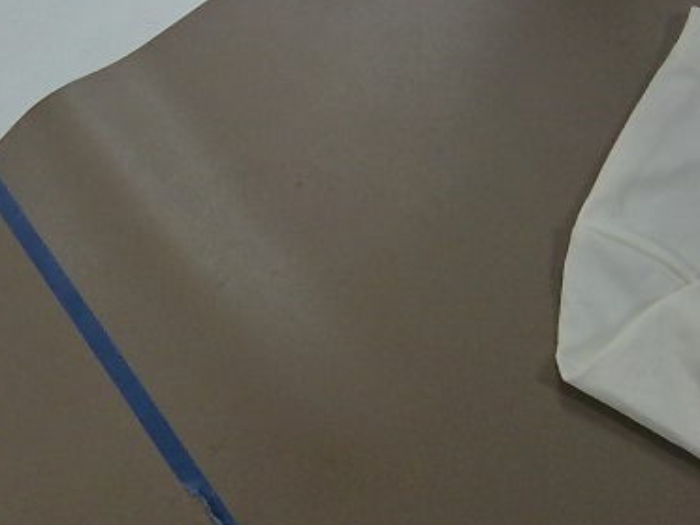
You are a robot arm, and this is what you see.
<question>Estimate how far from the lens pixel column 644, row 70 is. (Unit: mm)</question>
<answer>About 437 mm</answer>
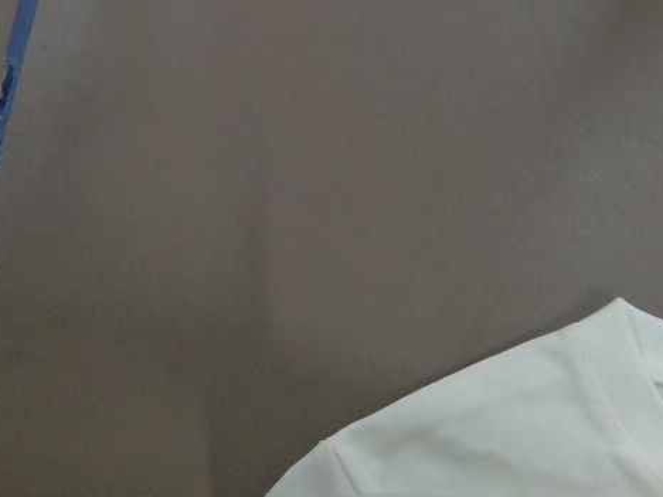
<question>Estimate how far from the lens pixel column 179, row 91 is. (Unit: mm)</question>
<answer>About 308 mm</answer>
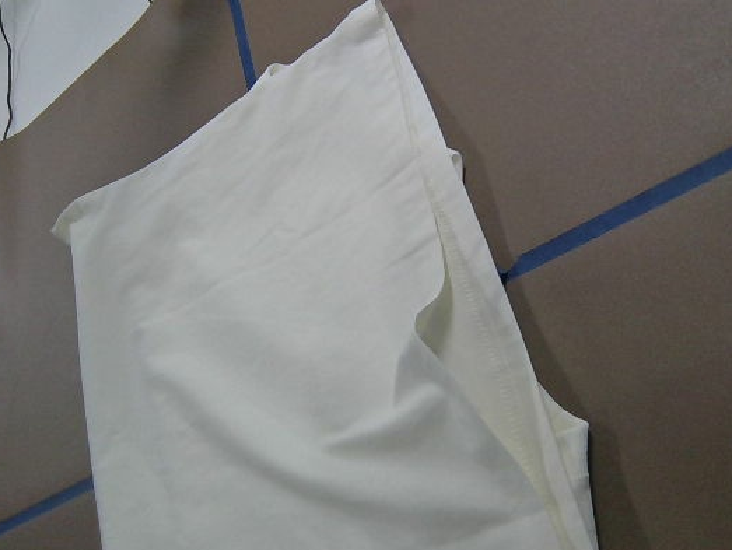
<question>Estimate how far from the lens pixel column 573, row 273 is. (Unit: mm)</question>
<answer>About 314 mm</answer>
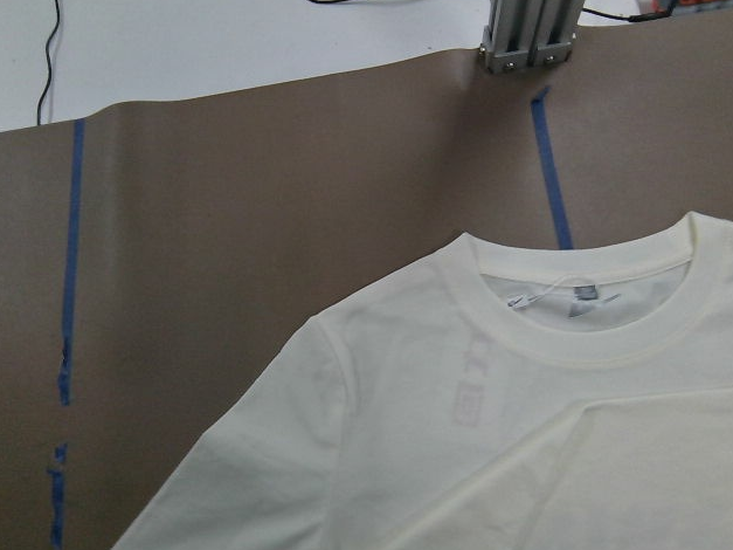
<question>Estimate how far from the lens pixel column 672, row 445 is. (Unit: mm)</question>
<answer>About 358 mm</answer>
